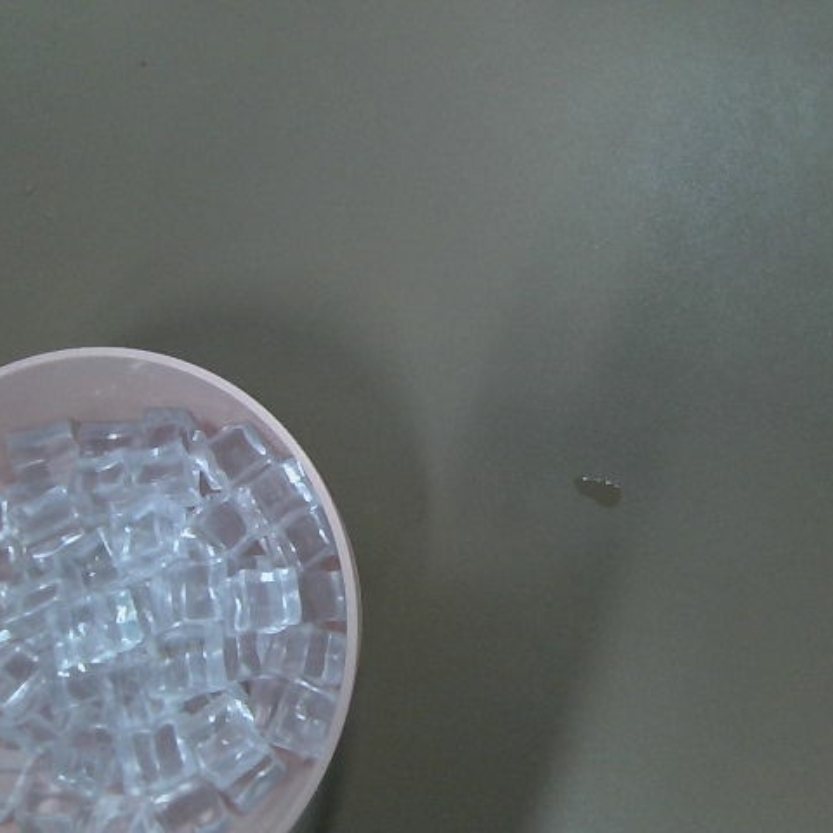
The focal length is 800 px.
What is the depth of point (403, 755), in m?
0.348
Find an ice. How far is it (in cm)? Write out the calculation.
Location: (266, 597)
Endpoints: (234, 601), (299, 598)
Apparent span = sqrt((299 - 234)**2 + (601 - 598)**2) = 65 px
Actual span ~ 2.5 cm
Depth = focal length * actual span / apparent span = 800 * 2.5 / 65 = 30.8 cm
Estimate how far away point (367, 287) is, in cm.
38.8
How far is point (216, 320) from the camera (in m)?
0.393
